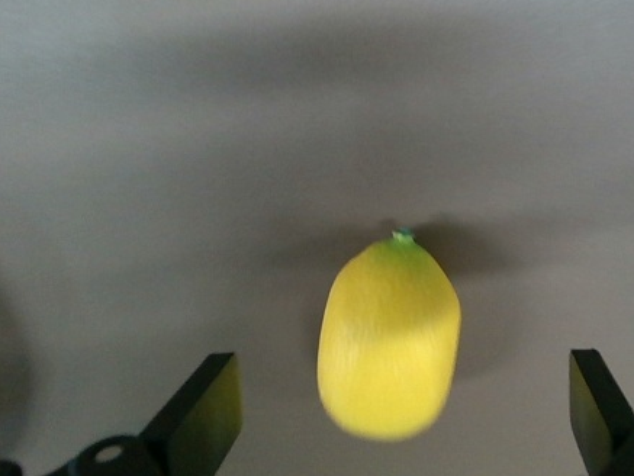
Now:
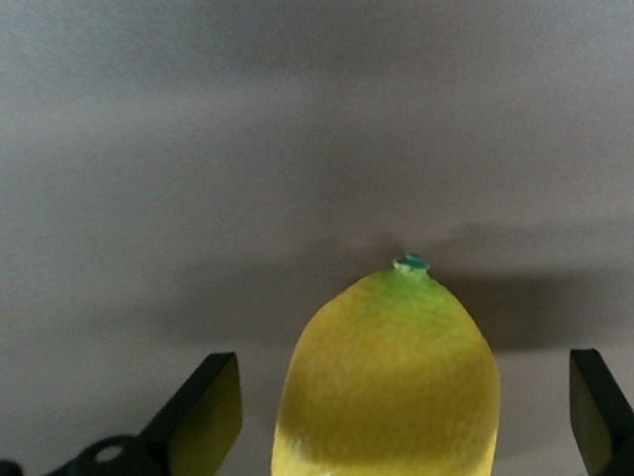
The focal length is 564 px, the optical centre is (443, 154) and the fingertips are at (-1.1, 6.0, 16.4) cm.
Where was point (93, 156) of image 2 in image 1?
[167, 158]
